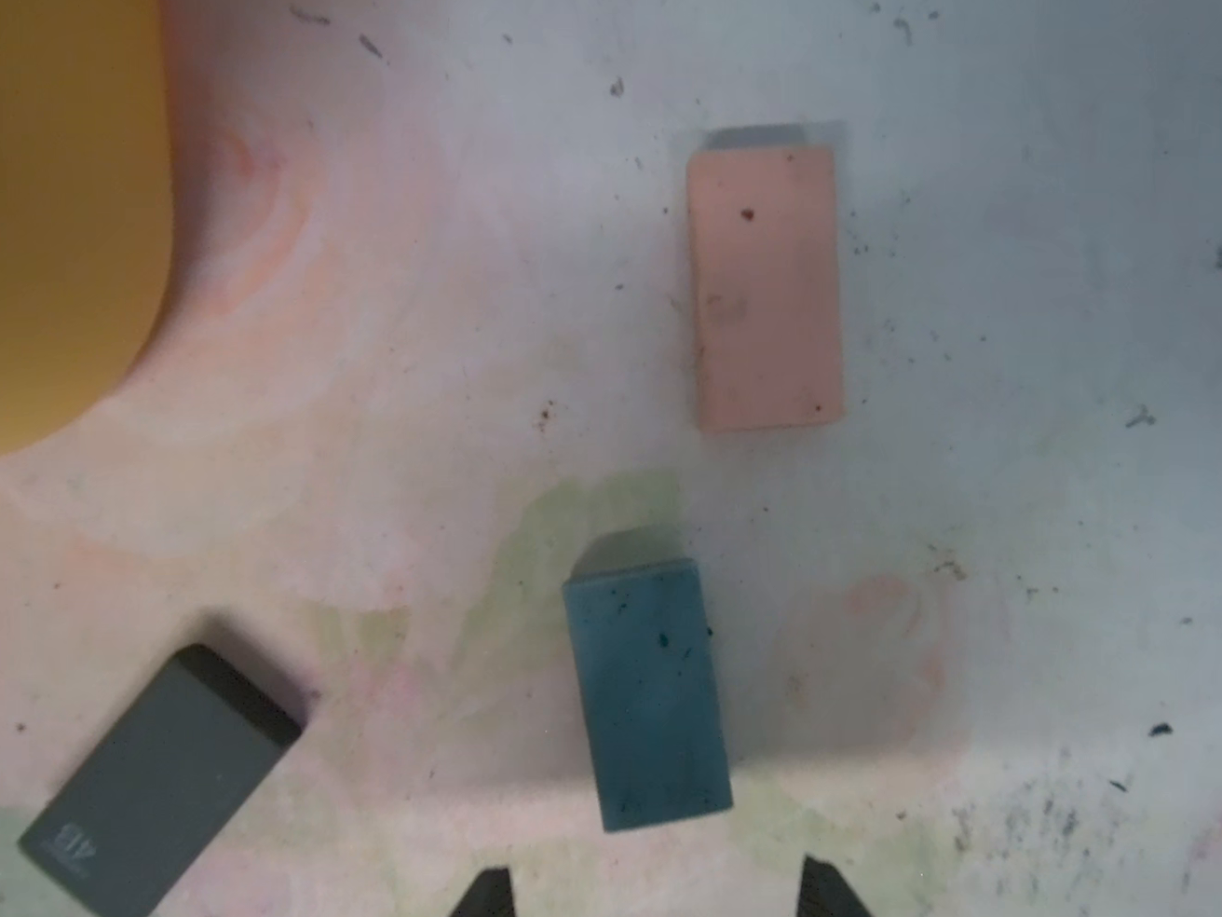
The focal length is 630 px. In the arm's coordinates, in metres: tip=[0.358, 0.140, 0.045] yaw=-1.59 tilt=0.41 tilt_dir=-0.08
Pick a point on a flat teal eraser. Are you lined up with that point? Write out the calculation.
Flat teal eraser: at (646, 695)
Where the gripper would land: (639, 818)
Gap right in the picture ~ 0.001 m
Gap up in the picture ~ 0.021 m
Picture right, in the arm's axes = (cos(yaw), sin(yaw)) = (cos(-1.59), sin(-1.59)) = (-0.019, -1.000)
Picture up, in the arm's axes = (-sin(yaw), cos(yaw)) = (1.000, -0.019)
Move = gap right * picture right + gap up * picture up = 0.001 * (-0.019, -1.000) + 0.021 * (1.000, -0.019) = (0.021, -0.001) m
Goal = tip + move = (0.358, 0.140) + (0.021, -0.001) = (0.379, 0.139) m
Length of the move = sqrt(0.021**2 + (-0.001)**2) = 0.021 m
Lined up (within 0.02 m)? 0.021 >= 0.02, so no
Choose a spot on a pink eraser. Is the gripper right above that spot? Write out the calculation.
Pink eraser: at (767, 288)
Where the gripper would land: (639, 818)
Gap right in the picture ~ 0.021 m
Gap up in the picture ~ 0.089 m
Picture right, in the arm's axes = (cos(yaw), sin(yaw)) = (cos(-1.59), sin(-1.59)) = (-0.019, -1.000)
Picture up, in the arm's axes = (-sin(yaw), cos(yaw)) = (1.000, -0.019)
Move = gap right * picture right + gap up * picture up = 0.021 * (-0.019, -1.000) + 0.089 * (1.000, -0.019) = (0.089, -0.023) m
Goal = tip + move = (0.358, 0.140) + (0.089, -0.023) = (0.447, 0.117) m
Length of the move = sqrt(0.089**2 + (-0.023)**2) = 0.092 m
Lined up (within 0.02 m)? 0.092 >= 0.02, so no
